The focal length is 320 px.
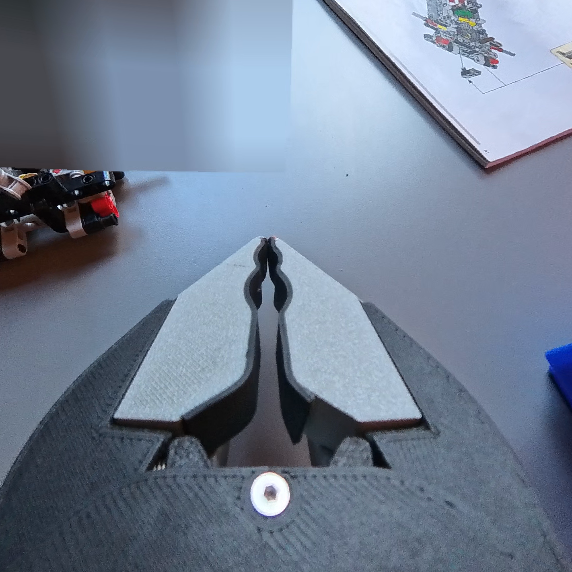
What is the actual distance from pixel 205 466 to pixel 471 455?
0.157ft

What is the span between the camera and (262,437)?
148mm

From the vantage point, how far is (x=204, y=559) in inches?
1.75

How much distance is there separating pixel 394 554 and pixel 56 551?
0.150ft

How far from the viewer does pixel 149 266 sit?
0.175m

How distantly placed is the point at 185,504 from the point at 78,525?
15 millimetres

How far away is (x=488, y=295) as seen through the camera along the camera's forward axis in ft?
0.583

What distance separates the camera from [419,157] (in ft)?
0.688

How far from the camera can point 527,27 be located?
25.5 centimetres

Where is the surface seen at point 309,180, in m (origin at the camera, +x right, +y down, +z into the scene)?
(0.014, -0.067, 0.201)

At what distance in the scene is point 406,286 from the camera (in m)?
0.178

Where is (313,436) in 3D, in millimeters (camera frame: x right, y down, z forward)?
(6, 35, 78)

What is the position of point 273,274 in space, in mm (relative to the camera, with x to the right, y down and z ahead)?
(-6, -5, 124)

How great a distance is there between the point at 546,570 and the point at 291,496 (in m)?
0.036

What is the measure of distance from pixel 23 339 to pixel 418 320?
20.0 centimetres

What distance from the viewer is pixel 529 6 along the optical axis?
10.42 inches

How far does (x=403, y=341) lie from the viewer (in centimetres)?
8.6

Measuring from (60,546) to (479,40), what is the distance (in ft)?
1.152
